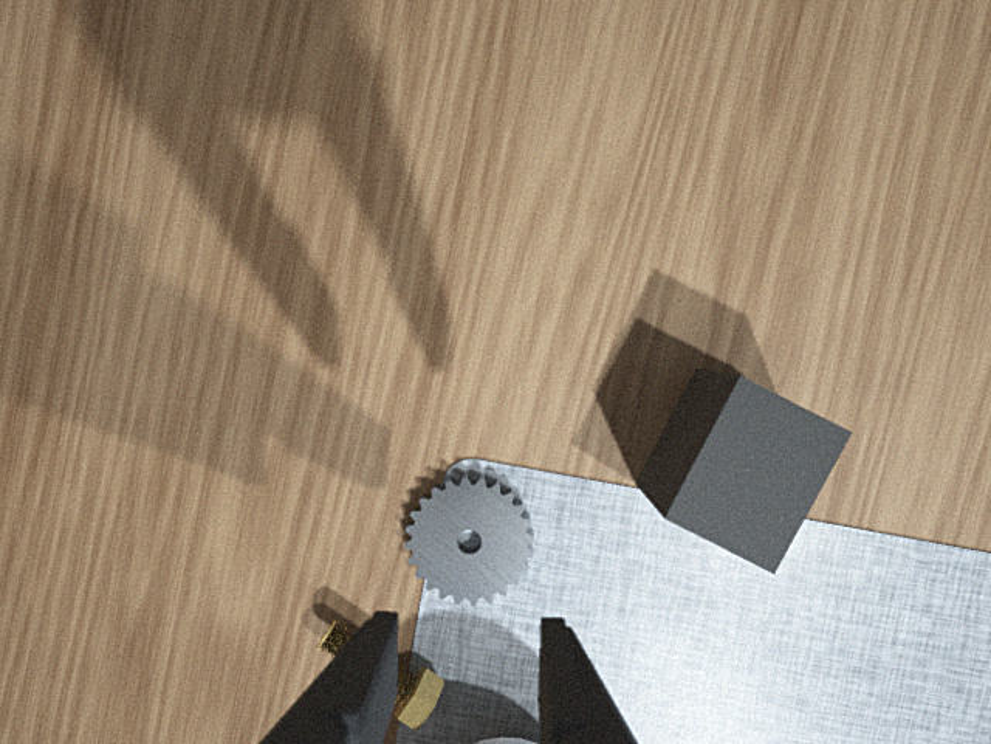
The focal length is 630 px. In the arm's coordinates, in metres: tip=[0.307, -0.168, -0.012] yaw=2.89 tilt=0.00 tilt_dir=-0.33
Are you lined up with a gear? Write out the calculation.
Gear: pixel (459, 560)
Where the gripper would land: (483, 538)
Offset right in the image ≈ -0.008 m
Offset up in the image ≈ -0.008 m
Image right, in the arm's axes = (cos(yaw), sin(yaw)) = (cos(2.89), sin(2.89)) = (-0.969, 0.249)
Image up, in the arm's axes = (-sin(yaw), cos(yaw)) = (-0.249, -0.969)
Move = offset right * image right + offset up * image up = -0.008 * (-0.969, 0.249) + (-0.008) * (-0.249, -0.969) = (0.010, 0.006) m
Goal = tip + move = (0.307, -0.168) + (0.010, 0.006) = (0.317, -0.162) m
Distance to move = sqrt(0.010^2 + 0.006^2) = 0.012 m
Lined up (within 0.02 m)? 0.012 < 0.02, so yes
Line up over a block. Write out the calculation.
Block: pixel (740, 465)
Where the gripper would land: (483, 538)
Offset right in the image ≈ 0.077 m
Offset up in the image ≈ 0.037 m
Image right, in the arm's axes = (cos(yaw), sin(yaw)) = (cos(2.89), sin(2.89)) = (-0.969, 0.249)
Image up, in the arm's axes = (-sin(yaw), cos(yaw)) = (-0.249, -0.969)
Move = offset right * image right + offset up * image up = 0.077 * (-0.969, 0.249) + 0.037 * (-0.249, -0.969) = (-0.084, -0.017) m
Goal = tip + move = (0.307, -0.168) + (-0.084, -0.017) = (0.223, -0.185) m
Distance to move = sqrt((-0.084)^2 + (-0.017)^2) = 0.086 m
Lined up before the move (within 0.02 m)? 0.086 >= 0.02, so no
